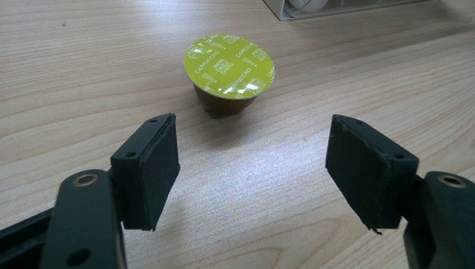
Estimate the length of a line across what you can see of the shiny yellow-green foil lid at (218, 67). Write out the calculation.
Physical span ≈ 5.2 cm
Opposite edges: (185, 67), (273, 67)
Span in the image = 273 - 185 = 88 px
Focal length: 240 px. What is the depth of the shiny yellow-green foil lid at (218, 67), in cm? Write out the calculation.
Depth = focal length * physical span / span in the image = 240 * 5.2 / 88 = 14.2 cm
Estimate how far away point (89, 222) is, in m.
0.055
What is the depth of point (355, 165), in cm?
8.8
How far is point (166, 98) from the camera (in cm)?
16.7
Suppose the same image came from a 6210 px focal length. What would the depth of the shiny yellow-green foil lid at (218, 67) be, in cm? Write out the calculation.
Depth = focal length * physical span / span in the image = 6210 * 5.2 / 88 = 367.0 cm
